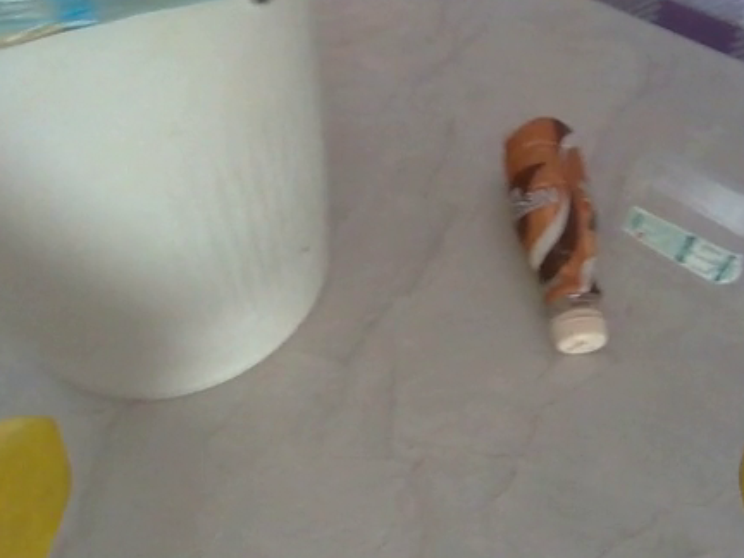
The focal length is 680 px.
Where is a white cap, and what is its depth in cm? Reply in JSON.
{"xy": [577, 331], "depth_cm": 41.2}
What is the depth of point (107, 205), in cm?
29.1
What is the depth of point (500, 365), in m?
0.428
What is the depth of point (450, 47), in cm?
65.6
